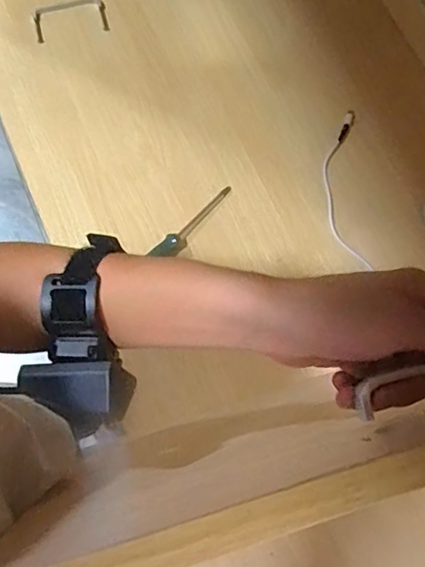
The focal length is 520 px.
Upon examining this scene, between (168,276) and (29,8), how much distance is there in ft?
1.96

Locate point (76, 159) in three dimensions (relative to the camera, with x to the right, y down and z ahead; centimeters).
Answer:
(-18.7, -17.1, 68.2)

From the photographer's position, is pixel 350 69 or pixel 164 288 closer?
pixel 164 288

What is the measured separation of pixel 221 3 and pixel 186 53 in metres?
0.10

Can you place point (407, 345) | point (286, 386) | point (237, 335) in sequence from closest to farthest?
point (407, 345), point (237, 335), point (286, 386)

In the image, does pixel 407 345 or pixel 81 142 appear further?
pixel 81 142

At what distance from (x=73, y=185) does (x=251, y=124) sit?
25.5cm

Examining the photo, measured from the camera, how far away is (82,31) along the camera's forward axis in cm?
69.2

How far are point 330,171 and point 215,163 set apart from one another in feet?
0.51

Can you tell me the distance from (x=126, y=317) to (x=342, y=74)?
1.872 feet

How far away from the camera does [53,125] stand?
2.228ft

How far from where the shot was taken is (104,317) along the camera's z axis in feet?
1.04

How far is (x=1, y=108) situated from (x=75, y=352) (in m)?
0.49

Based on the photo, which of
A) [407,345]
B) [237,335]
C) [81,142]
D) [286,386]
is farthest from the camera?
[81,142]

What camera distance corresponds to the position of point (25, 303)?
32.2cm

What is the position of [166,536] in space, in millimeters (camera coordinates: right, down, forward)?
(-21, 104, 240)

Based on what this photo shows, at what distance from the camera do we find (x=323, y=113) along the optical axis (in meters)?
0.71

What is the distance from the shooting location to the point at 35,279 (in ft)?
1.06

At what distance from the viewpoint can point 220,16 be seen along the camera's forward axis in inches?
28.08

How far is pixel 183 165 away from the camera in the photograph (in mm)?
690

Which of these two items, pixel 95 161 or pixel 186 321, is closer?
pixel 186 321

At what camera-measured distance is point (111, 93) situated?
0.69 meters

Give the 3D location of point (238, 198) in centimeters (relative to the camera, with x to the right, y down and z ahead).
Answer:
(3.1, -11.7, 68.6)
